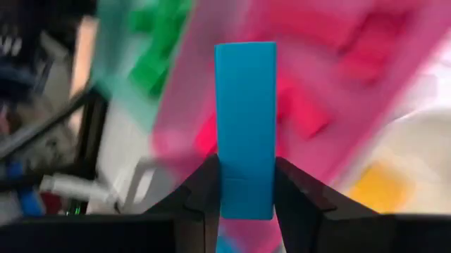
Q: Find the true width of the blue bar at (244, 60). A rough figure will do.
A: 2 cm
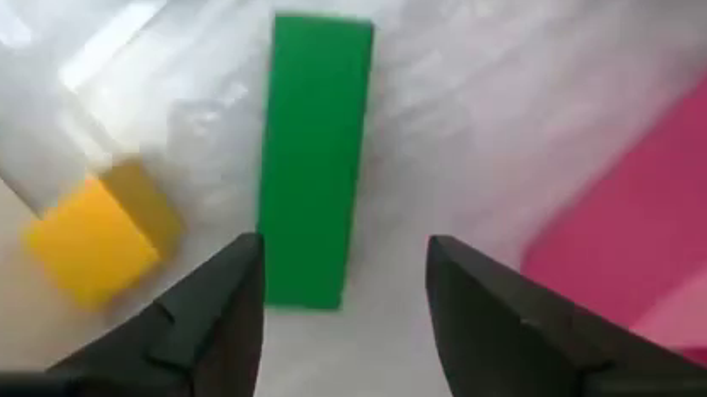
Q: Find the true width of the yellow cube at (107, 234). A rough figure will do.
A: 4 cm
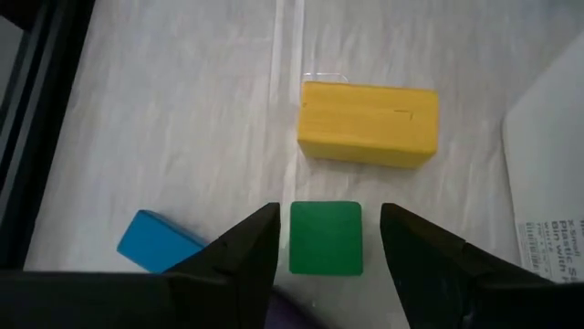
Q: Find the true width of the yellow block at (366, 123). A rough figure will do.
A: 4 cm
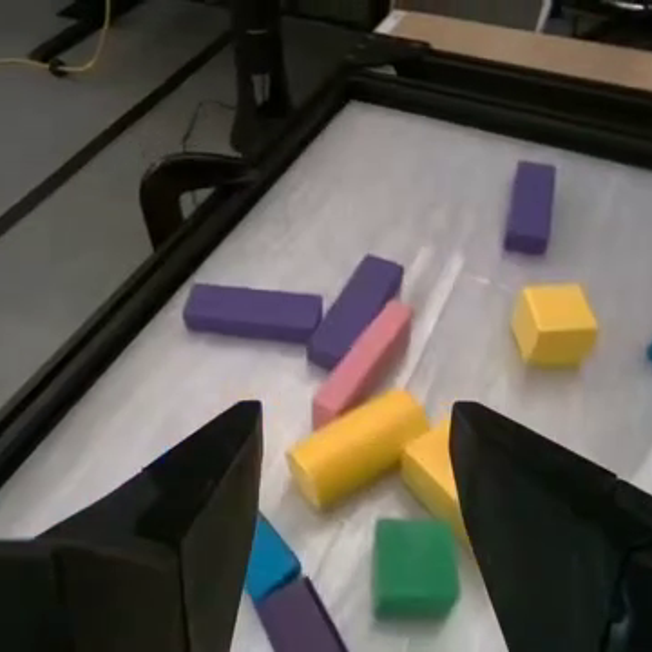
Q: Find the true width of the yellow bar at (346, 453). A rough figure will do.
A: 3 cm
